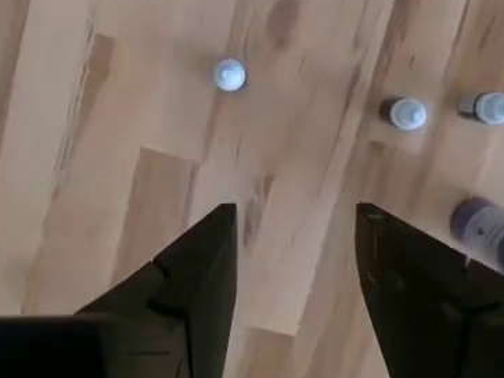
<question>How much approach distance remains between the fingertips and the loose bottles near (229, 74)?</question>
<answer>5.6 in.</answer>
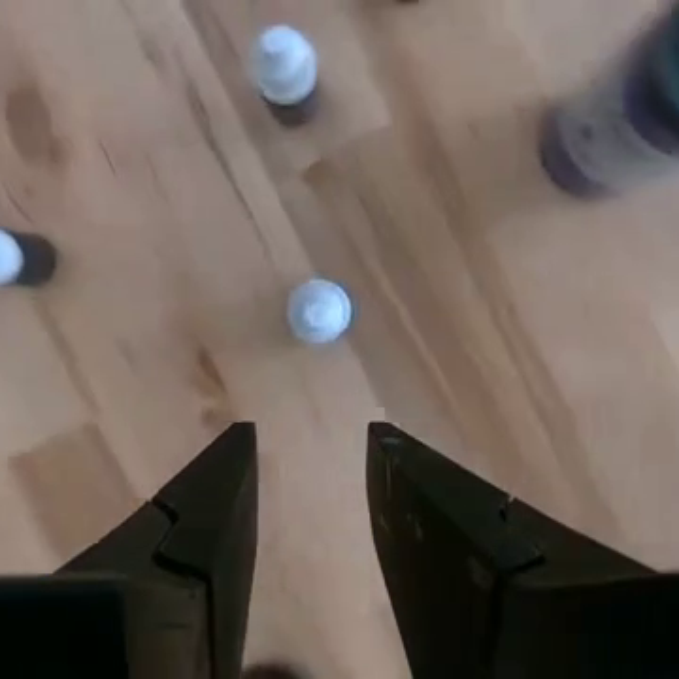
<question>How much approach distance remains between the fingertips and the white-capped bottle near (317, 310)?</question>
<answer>2.3 in.</answer>
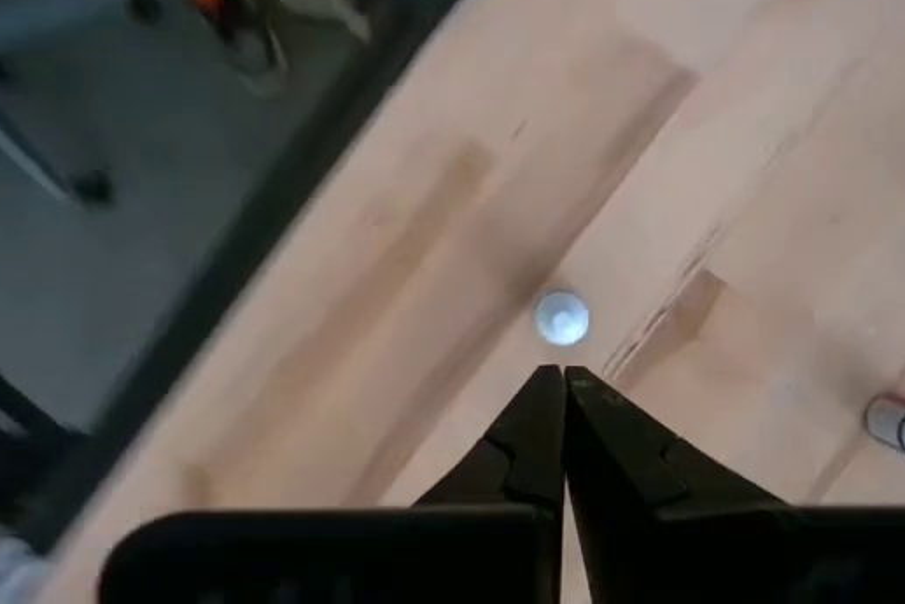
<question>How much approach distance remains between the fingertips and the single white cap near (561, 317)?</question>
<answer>3.3 in.</answer>
